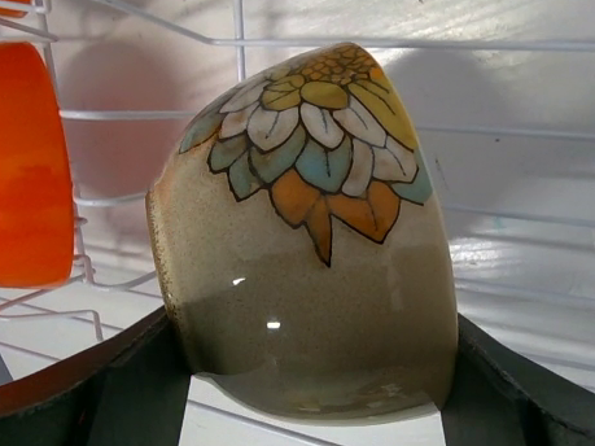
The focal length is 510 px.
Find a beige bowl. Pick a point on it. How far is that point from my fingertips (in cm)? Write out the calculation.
Where the fingertips would meet: at (318, 314), depth ≈ 14.9 cm
Beige bowl: at (316, 263), depth ≈ 10.4 cm
Ahead = object depth - fingertip depth = 10.4 - 14.9 = -4.5 cm
Right of the fingertips ≈ 0.1 cm
Down from the fingertips ≈ -1.6 cm
Straight-line distance = √(ahead² + right² + down²) = √((-4.5)² + 0.1² + (-1.6)²) = 4.8 cm
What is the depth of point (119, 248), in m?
0.309
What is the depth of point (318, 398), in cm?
11.0
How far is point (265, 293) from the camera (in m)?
0.106
